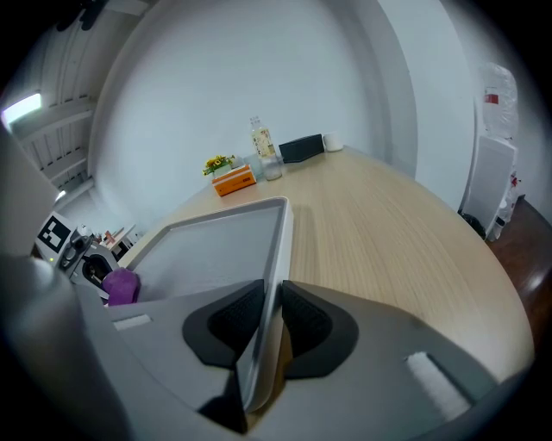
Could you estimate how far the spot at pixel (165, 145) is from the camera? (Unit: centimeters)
Somewhere near 82.8 cm.
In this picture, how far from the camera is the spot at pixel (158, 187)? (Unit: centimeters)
I'd estimate 108.9 cm.
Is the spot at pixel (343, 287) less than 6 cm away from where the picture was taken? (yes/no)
No
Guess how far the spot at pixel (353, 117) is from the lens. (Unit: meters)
Somewhere near 0.588 m.
